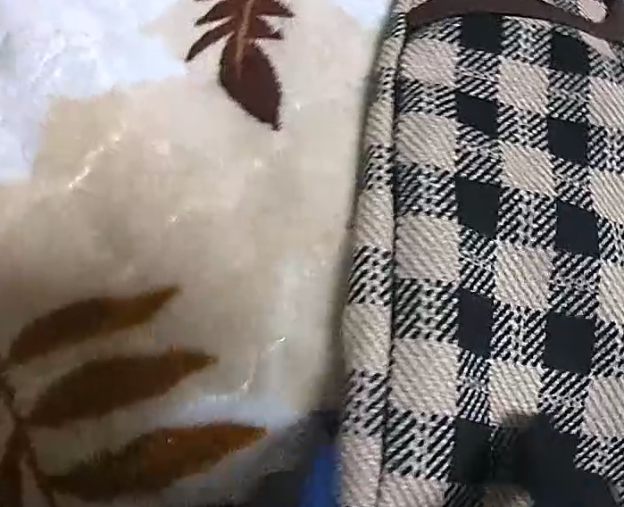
**The point at (132, 358) is how far from the camera? Roughly is fine. Answer in a sentence.**
From where the picture was taken, the point at (132, 358) is about 11cm away.

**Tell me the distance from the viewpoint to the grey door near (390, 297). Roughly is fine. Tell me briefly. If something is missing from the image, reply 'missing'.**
missing

**Where along the depth axis is the leaf-print blanket near (40, 135), counting from the camera? Roughly is fine. Tell me briefly. If something is missing from the image, reply 'missing'.**
The leaf-print blanket near (40, 135) sits 13cm from the camera.

